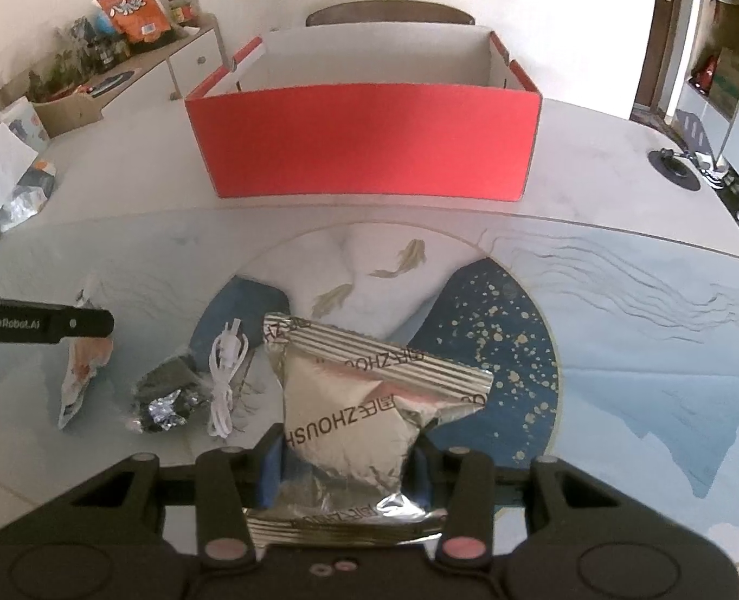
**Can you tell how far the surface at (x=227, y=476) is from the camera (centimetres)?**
About 7.7 cm.

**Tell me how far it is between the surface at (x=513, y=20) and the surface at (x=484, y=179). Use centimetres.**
About 95.4 cm.

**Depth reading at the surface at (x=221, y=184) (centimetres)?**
About 34.8 cm.

